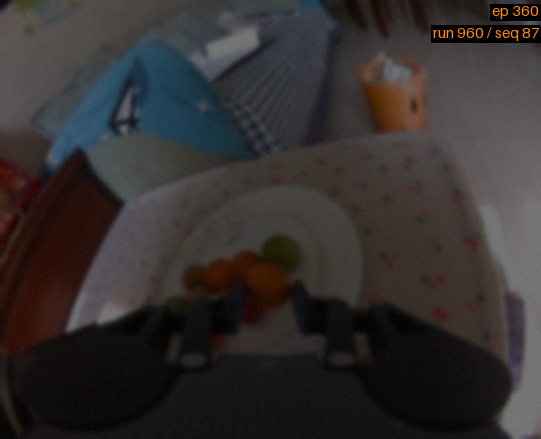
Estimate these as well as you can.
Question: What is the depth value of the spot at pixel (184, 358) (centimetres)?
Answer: Approximately 5.7 centimetres.

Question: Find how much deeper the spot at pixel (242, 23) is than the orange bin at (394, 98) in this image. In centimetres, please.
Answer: Roughly 59.8 centimetres.

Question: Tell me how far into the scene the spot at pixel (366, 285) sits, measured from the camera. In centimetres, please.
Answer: Approximately 17.9 centimetres.

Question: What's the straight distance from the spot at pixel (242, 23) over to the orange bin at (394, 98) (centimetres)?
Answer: About 115.5 centimetres.

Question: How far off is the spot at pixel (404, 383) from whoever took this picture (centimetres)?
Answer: 4.3 centimetres.

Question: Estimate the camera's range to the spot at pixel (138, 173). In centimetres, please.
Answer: Approximately 41.4 centimetres.

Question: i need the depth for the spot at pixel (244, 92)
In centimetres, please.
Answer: It's about 44.0 centimetres away.

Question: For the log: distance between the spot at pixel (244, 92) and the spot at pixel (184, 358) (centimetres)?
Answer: Roughly 48.7 centimetres in a straight line.

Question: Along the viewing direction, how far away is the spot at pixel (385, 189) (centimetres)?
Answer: Estimated at 22.0 centimetres.

